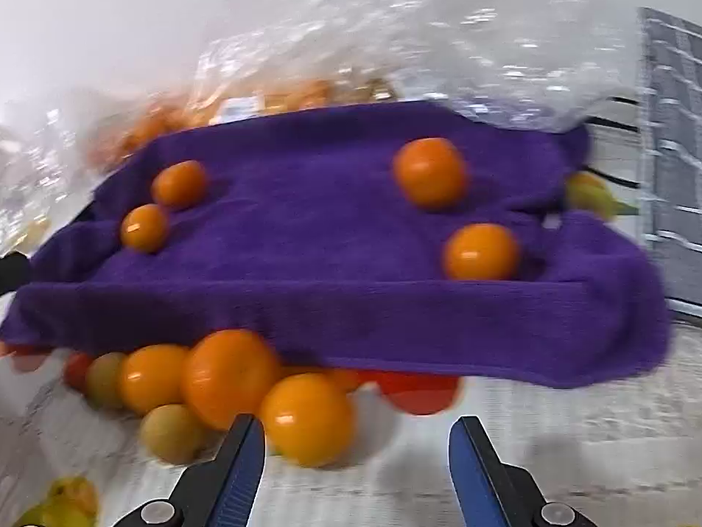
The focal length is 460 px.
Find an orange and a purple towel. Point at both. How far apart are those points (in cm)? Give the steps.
Orange: at (229, 372), depth ≈ 16.8 cm
Purple towel: at (303, 245), depth ≈ 25.7 cm
Difference in the image plane ≈ 6.3 cm
Depth difference = 25.7 - 16.8 = 8.9 cm
Total distance = √(difference in the image plane² + depth difference²) = √(6.3² + 8.9²) = 10.9 cm
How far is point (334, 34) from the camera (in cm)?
38.7
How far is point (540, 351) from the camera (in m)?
0.16
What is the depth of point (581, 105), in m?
0.25
